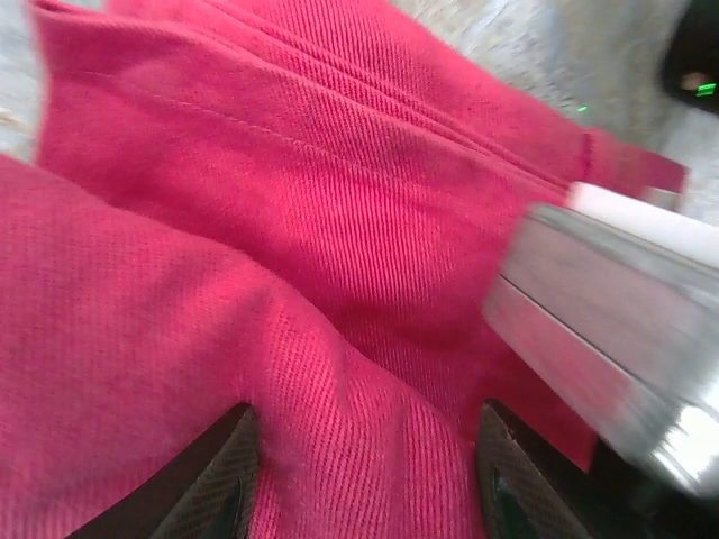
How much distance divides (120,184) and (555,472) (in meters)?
0.122

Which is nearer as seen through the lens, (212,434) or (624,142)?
(212,434)

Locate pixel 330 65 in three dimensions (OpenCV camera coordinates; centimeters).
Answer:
(-0.8, -5.8, 12.2)

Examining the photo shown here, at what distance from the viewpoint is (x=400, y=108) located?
12.5 cm

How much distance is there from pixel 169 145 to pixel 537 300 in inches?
4.05

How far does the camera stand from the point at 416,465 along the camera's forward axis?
89 millimetres

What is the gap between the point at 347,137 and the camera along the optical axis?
12.2 cm

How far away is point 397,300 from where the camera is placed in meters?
0.125

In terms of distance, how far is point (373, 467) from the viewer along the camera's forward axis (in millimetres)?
85

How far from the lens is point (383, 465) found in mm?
86

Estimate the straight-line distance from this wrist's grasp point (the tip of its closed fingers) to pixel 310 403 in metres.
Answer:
0.014

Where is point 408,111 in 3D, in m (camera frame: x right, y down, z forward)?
(0.014, -0.046, 0.126)

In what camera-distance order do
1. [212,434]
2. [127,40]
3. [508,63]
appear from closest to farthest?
[212,434] → [127,40] → [508,63]

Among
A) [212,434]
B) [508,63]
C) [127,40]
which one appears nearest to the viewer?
[212,434]

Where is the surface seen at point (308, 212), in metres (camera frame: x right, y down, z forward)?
(-0.014, -0.017, 0.123)

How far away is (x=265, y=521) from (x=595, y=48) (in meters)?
0.175

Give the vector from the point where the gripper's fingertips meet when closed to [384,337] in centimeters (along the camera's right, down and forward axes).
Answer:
(0.6, -1.4, 3.5)

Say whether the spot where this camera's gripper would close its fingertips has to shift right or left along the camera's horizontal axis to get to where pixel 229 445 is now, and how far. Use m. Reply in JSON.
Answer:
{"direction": "left", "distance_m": 0.024}

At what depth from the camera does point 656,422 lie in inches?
2.04

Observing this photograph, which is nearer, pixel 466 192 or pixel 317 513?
pixel 317 513

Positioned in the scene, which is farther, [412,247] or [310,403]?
[412,247]

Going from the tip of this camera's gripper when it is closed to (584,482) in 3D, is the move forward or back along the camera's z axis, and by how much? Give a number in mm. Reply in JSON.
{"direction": "back", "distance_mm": 35}

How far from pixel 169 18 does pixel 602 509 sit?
14.2 cm

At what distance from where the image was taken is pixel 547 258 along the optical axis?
2.85 inches

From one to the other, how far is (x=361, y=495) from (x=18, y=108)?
0.447 feet

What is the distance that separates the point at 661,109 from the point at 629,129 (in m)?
0.014

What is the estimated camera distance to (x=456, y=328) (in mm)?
132
